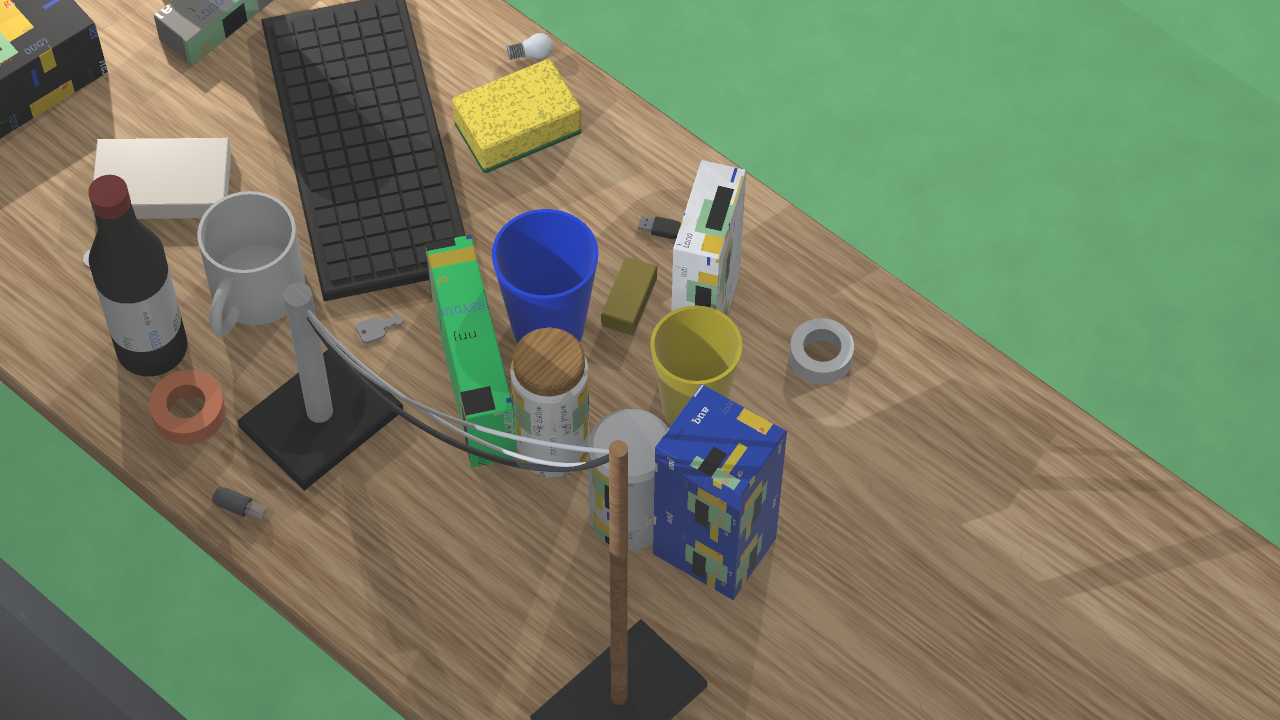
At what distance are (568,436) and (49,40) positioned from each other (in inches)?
23.53

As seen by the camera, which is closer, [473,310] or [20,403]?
[473,310]

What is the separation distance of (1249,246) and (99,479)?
130.5 centimetres

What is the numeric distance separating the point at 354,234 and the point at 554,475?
28.7 cm

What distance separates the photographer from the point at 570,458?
2249 millimetres

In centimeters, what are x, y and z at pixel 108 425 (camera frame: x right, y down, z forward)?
(-43.9, 5.4, 229.7)

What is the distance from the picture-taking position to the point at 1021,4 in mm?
3322

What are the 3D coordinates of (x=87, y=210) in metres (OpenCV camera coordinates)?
(-0.477, -0.129, 2.405)

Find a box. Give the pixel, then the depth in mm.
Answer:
(470, 344), 2243 mm

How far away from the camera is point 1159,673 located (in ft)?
7.176

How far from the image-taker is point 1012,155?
10.529 ft

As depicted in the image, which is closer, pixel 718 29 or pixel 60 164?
pixel 60 164

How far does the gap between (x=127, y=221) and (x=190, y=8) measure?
1.233ft

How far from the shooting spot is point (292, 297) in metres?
2.131

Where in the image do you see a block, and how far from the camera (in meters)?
[629,296], 2.339 meters

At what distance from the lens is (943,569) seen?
2233 millimetres

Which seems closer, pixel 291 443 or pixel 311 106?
pixel 291 443

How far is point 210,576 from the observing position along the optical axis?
115.30 inches

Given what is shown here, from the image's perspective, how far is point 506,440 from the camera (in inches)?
88.69
